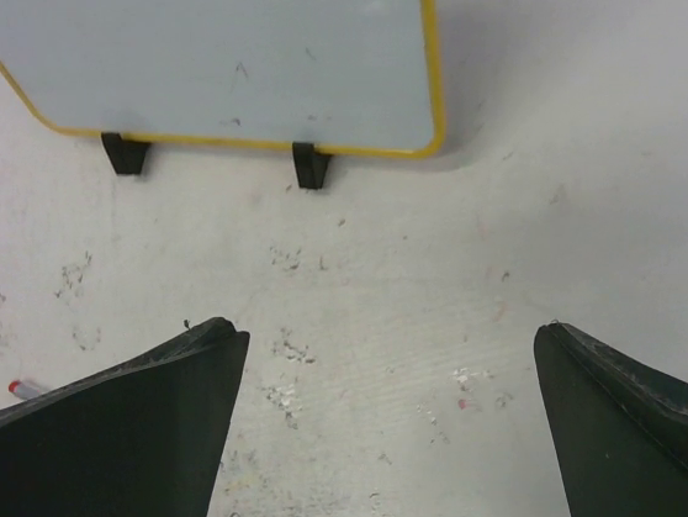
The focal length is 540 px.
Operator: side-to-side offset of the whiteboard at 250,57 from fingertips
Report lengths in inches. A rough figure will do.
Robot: left: 3 inches
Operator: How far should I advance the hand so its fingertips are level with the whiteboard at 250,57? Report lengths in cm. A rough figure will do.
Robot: 19 centimetres
